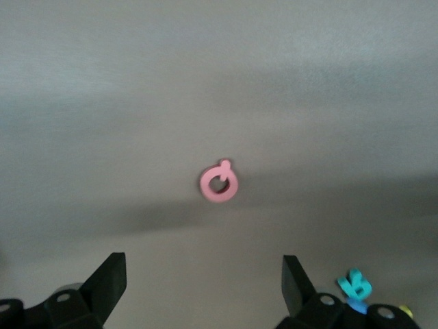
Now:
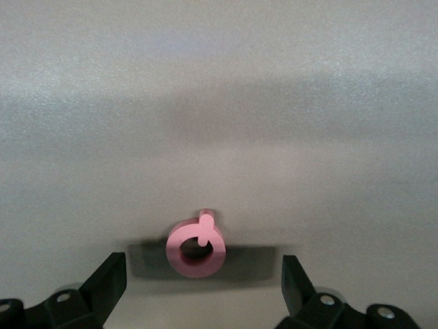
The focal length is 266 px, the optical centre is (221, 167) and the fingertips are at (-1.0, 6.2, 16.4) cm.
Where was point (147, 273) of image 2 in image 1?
[179, 207]
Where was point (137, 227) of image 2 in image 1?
[173, 174]
